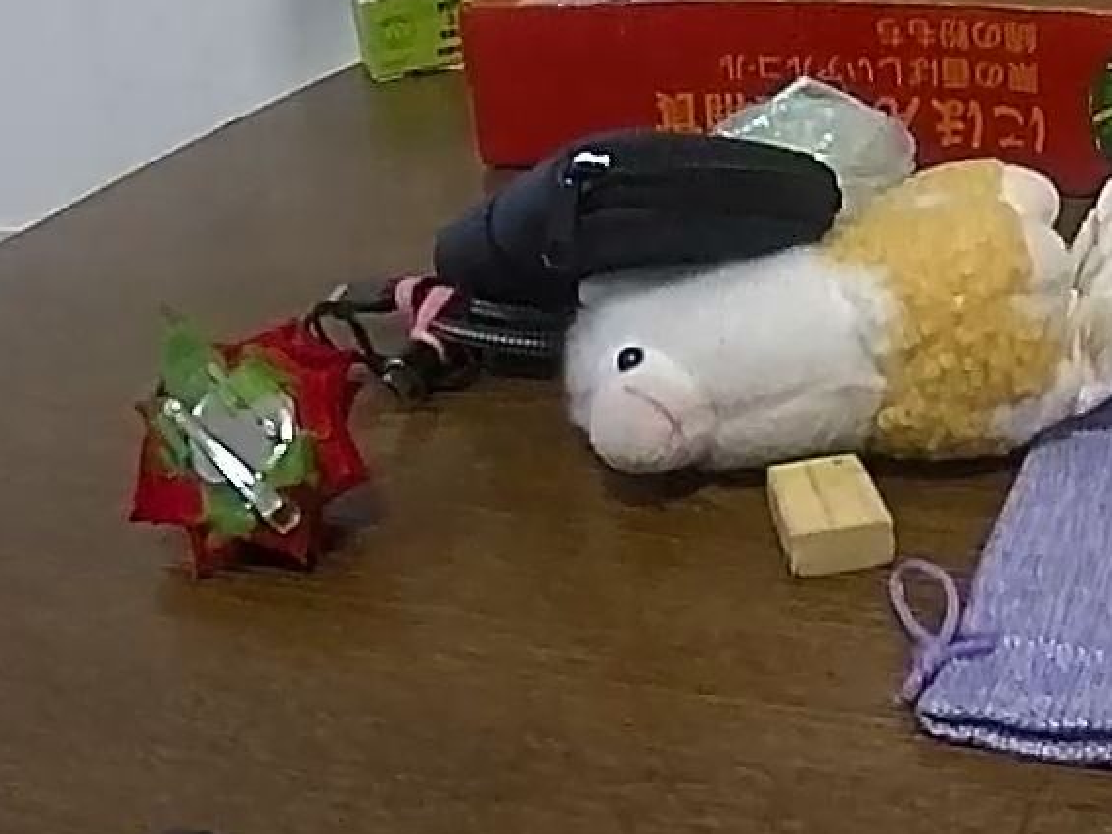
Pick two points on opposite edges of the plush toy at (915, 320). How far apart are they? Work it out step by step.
Real size ≈ 6.4 cm
Edges: (886, 192), (947, 459)
Size in pixels = sqrt((947 - 886)^2 + (459 - 192)^2) = 274 px
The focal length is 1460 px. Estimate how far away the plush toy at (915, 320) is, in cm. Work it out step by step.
Distance from the camera = focal length * real size / size in pixels = 1460 * 6.4 / 274 = 34.1 cm
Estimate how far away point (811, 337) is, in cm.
32.0
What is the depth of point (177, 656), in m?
0.299
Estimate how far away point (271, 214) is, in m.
0.584
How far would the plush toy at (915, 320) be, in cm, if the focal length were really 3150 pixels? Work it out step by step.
Distance from the camera = focal length * real size / size in pixels = 3150 * 6.4 / 274 = 73.6 cm
